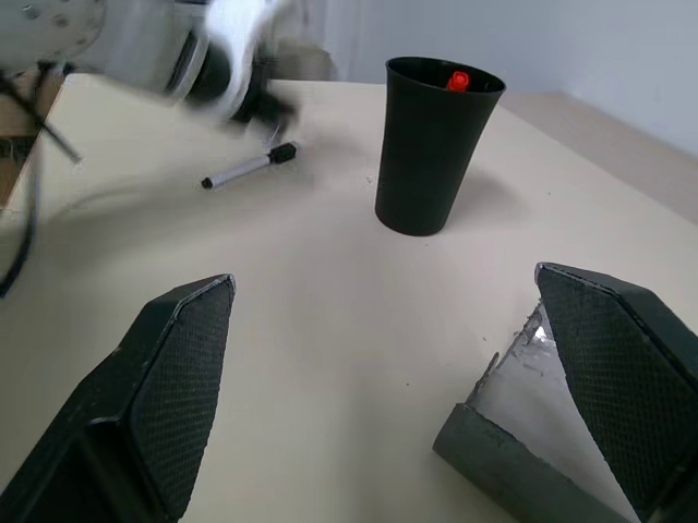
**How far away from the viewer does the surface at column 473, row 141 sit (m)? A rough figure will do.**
It's about 0.30 m away.

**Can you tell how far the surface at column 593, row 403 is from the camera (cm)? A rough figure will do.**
It's roughly 8 cm from the lens.

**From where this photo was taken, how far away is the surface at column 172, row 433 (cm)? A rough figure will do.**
About 7 cm.

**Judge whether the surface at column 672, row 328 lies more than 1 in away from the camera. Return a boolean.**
True

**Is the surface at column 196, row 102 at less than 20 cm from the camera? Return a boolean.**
False

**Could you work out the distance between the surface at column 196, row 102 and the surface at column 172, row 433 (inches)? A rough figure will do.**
Somewhere around 11 in.

